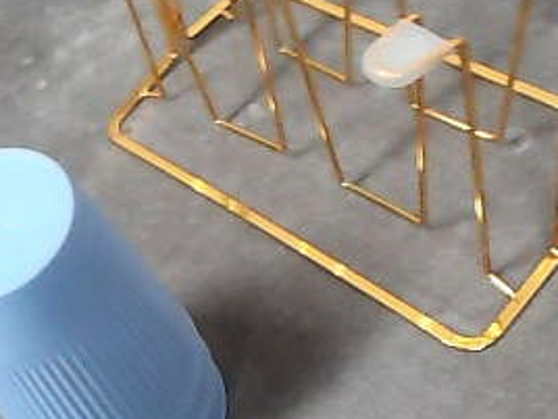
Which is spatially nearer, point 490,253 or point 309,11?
point 490,253

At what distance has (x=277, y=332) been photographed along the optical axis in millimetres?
406

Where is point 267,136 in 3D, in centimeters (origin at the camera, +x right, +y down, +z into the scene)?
(-0.6, -3.6, 47.3)

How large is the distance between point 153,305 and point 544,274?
169 mm

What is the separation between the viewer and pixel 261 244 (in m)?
0.435

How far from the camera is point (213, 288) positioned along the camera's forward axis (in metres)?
0.426

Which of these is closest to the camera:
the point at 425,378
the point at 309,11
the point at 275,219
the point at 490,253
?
the point at 425,378

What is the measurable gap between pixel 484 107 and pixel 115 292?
22.8 cm

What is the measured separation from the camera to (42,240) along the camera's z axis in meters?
0.270

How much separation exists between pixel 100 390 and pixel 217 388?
0.077 m

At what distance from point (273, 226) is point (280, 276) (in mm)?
27

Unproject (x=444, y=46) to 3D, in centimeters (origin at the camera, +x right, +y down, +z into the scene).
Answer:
(4.8, -4.7, 28.9)

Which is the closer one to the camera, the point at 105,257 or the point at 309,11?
the point at 105,257

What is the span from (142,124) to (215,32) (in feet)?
0.227

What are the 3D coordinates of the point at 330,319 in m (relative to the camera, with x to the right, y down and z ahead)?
(0.022, 0.048, 0.406)

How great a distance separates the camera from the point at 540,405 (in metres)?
0.369

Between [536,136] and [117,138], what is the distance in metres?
0.204

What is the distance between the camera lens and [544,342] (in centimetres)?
38.4

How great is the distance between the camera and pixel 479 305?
1.305 ft

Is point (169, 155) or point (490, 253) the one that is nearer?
point (490, 253)

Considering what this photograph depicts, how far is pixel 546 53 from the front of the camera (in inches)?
18.49

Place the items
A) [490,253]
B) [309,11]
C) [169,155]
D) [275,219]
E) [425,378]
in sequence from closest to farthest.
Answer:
[425,378]
[490,253]
[275,219]
[169,155]
[309,11]

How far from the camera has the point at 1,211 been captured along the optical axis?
10.99 inches
